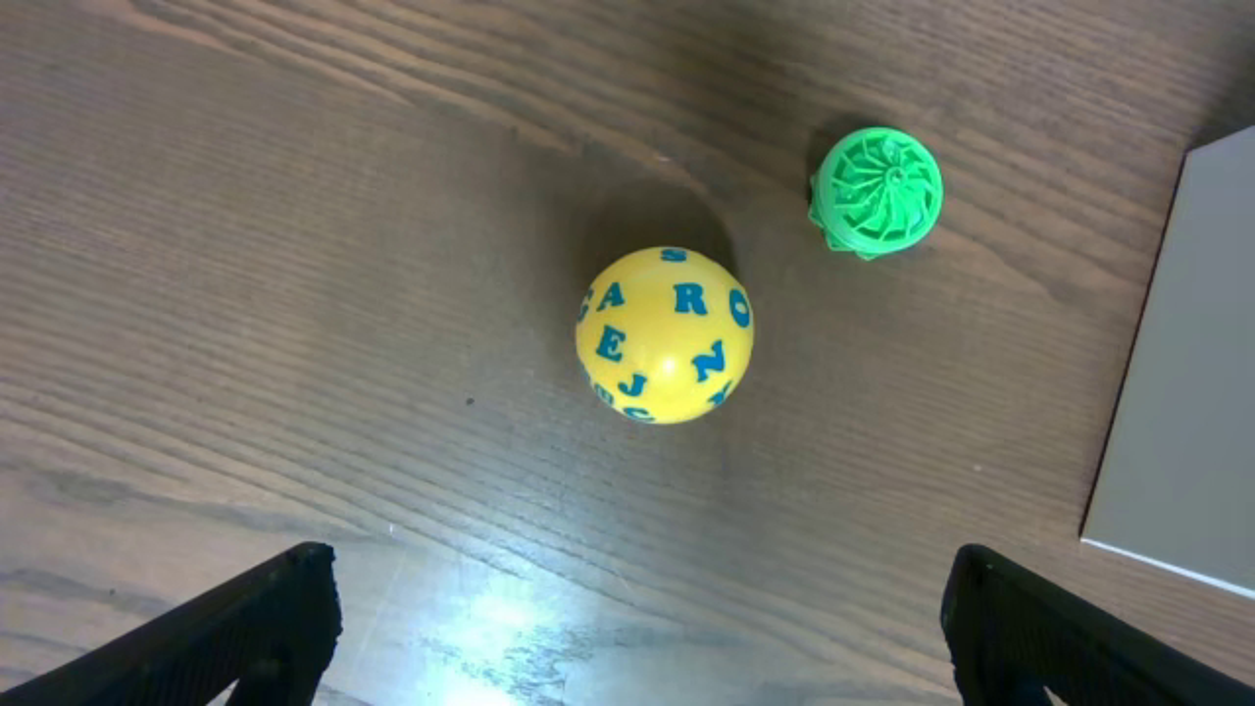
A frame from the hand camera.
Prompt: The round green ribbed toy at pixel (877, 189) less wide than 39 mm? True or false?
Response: False.

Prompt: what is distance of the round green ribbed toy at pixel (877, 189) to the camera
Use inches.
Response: 10.1 in.

